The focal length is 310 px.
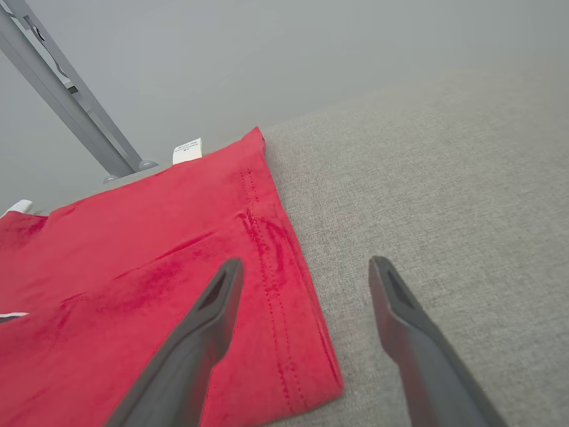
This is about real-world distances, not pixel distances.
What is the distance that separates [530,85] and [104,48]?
0.554m

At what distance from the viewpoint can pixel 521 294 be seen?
0.357 feet

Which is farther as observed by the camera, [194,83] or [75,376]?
[194,83]

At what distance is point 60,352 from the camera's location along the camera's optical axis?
0.136m

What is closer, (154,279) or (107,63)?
(154,279)

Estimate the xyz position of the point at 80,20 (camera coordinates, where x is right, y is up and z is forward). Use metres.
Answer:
(-0.294, 0.277, 0.475)

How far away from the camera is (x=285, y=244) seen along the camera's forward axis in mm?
149

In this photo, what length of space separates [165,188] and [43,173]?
53.1cm

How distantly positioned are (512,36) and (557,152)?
0.497m

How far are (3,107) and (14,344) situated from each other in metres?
0.558

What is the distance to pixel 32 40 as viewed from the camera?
48.4cm

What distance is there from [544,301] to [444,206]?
61 millimetres

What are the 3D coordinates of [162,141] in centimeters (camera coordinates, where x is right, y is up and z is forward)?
(-22.6, 13.3, 60.3)

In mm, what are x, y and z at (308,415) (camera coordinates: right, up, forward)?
(8, -69, 100)

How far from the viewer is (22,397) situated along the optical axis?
0.123m

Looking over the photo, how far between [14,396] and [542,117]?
30.7 cm

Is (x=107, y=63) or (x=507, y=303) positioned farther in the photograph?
(x=107, y=63)

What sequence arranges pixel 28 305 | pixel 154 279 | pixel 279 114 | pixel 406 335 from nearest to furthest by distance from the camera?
pixel 406 335 → pixel 154 279 → pixel 28 305 → pixel 279 114

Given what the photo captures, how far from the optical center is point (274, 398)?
0.104m

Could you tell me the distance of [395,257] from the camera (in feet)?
0.450

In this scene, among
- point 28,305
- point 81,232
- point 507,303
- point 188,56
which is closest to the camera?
point 507,303

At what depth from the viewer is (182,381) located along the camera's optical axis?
0.064m

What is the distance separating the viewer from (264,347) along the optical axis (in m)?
0.118
